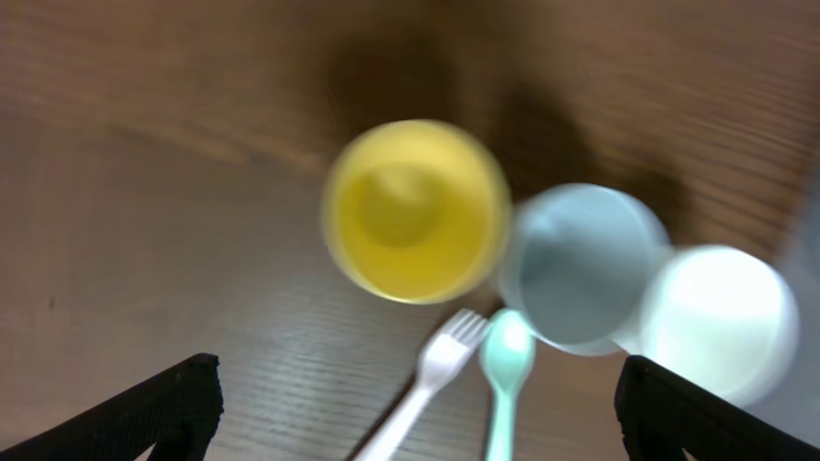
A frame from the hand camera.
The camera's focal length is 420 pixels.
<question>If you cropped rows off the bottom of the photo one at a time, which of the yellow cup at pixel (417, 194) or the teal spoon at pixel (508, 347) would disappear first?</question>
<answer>the teal spoon</answer>
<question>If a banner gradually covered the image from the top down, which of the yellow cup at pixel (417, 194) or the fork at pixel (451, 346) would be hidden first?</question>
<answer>the yellow cup</answer>
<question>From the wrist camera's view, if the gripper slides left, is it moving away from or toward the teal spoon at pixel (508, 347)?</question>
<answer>away from</answer>
